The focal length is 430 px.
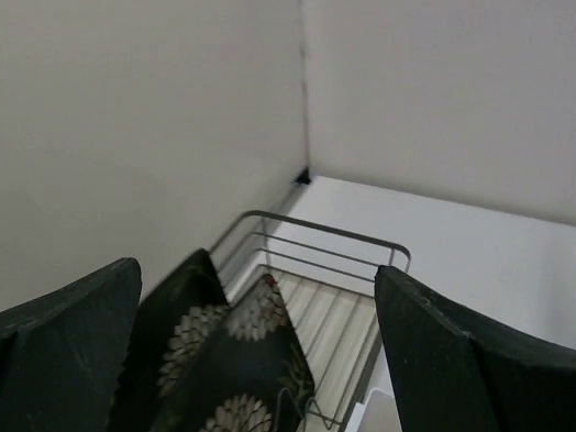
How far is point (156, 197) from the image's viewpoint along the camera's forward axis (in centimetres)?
54.9

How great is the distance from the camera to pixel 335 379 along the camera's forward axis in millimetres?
535

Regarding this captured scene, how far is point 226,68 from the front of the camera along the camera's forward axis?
24.40 inches

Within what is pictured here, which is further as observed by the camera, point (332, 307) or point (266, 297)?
point (332, 307)

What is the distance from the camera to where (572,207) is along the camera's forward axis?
77.0cm

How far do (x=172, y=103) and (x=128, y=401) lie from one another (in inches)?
13.52

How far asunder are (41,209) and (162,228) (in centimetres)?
18.5

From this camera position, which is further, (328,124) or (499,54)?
(328,124)

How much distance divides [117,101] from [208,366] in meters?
0.290

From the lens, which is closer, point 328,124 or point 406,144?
point 406,144

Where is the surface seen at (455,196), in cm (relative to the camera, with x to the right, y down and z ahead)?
(33.0, -3.9, 86.4)

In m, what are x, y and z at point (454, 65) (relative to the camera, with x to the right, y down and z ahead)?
(0.274, -0.248, 0.722)

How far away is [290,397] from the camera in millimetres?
468

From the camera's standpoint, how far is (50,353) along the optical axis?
90 millimetres

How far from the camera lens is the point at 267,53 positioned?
0.715 metres

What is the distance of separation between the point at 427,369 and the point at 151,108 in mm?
477

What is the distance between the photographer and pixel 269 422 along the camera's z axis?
44.4 centimetres

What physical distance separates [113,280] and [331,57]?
767 millimetres

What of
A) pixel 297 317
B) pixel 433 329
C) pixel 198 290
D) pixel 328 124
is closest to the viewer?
pixel 433 329

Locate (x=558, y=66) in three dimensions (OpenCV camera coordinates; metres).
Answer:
(0.404, -0.223, 0.656)

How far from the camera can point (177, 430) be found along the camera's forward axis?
12.84 inches

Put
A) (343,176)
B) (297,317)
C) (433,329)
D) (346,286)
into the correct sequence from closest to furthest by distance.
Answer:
(433,329) → (297,317) → (346,286) → (343,176)

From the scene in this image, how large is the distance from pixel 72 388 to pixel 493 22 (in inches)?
29.36
